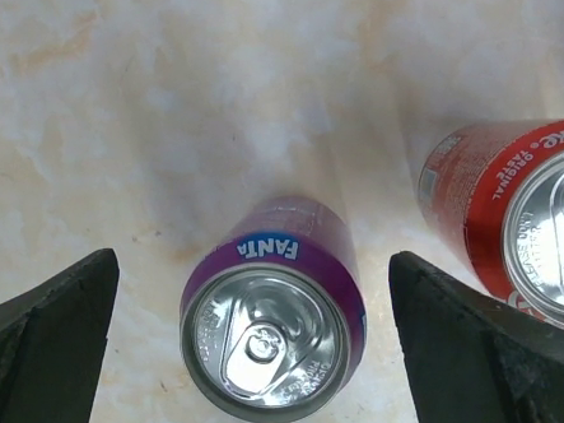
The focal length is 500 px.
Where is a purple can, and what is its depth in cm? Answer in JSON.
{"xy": [271, 311], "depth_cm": 15.5}
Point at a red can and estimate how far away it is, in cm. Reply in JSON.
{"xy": [480, 177], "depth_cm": 15.2}
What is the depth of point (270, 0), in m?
0.249
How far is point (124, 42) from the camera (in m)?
0.265
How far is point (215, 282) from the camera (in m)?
0.158
